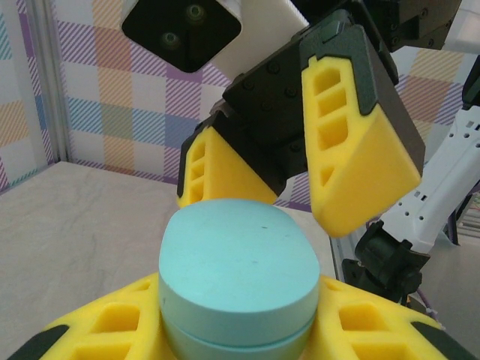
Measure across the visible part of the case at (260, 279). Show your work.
Actual span ≈ 3.3 cm
Opposite edges: (159, 279), (319, 279)
Apparent span = 319 - 159 = 160 px
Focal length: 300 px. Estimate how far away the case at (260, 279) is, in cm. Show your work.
Distance from the camera = focal length · actual span / apparent span = 300 · 3.3 / 160 = 6.2 cm
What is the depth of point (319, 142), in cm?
9.7
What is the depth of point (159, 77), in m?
0.700
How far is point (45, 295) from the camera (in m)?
0.426
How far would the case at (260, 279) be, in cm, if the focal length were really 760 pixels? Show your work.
Distance from the camera = focal length · actual span / apparent span = 760 · 3.3 / 160 = 15.7 cm
